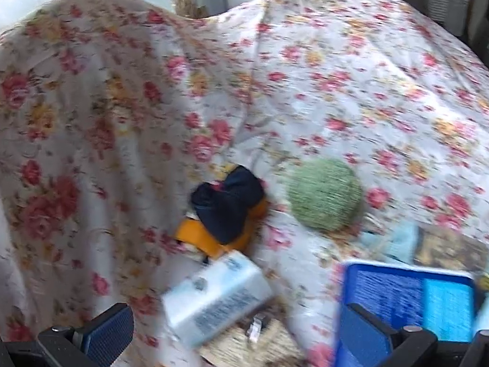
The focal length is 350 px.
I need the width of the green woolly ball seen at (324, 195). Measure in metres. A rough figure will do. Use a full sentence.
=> A grasp on the green woolly ball seen at (324, 195) requires a jaw opening of about 0.06 m.
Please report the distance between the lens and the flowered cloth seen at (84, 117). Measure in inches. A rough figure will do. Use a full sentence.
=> The estimated depth of the flowered cloth seen at (84, 117) from the camera is 9 in.
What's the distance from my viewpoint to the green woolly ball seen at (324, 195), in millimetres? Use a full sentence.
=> In this image, the depth of the green woolly ball seen at (324, 195) is roughly 266 mm.
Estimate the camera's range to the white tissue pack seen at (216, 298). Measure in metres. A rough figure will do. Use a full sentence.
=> The z-distance from the camera to the white tissue pack seen at (216, 298) is 0.23 m.
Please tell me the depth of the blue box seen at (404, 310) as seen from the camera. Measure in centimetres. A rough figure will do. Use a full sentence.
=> The range from the camera to the blue box seen at (404, 310) is 19 cm.
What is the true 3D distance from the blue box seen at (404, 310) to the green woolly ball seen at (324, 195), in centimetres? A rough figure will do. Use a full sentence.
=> The distance from the blue box seen at (404, 310) to the green woolly ball seen at (324, 195) is 11 cm.
